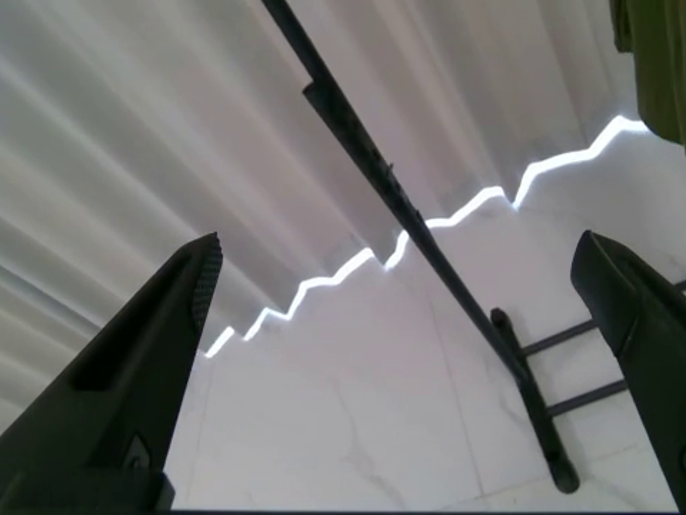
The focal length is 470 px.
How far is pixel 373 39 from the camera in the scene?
1.053 m

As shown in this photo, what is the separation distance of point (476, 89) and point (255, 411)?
104.6cm

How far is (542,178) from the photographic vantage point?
127.0cm

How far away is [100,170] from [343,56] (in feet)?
2.166

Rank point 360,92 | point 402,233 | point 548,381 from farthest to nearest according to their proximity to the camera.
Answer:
point 402,233 → point 360,92 → point 548,381

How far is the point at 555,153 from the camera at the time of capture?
1.259 metres

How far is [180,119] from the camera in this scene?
44.36 inches

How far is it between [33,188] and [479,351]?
3.795 ft

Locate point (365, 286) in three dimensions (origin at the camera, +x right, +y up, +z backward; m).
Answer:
(0.067, -0.087, -1.387)

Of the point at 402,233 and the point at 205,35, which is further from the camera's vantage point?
the point at 402,233

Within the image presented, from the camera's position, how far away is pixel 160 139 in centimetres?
114.9

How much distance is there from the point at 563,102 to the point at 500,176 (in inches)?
9.48

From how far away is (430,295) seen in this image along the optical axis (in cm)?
122.8

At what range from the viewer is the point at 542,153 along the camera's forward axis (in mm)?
1261

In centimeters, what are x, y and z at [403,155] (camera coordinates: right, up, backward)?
(16.4, 27.5, -124.2)

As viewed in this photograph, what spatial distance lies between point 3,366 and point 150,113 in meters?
1.093

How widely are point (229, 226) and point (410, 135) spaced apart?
0.561 meters

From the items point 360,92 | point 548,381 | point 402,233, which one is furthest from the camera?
point 402,233

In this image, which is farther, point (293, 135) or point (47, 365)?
point (47, 365)

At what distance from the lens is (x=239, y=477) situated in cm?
120.5

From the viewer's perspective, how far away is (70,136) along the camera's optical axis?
110.4 cm

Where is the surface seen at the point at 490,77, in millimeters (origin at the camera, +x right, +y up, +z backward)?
(364, 441, -1125)

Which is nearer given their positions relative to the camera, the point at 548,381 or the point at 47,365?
the point at 548,381
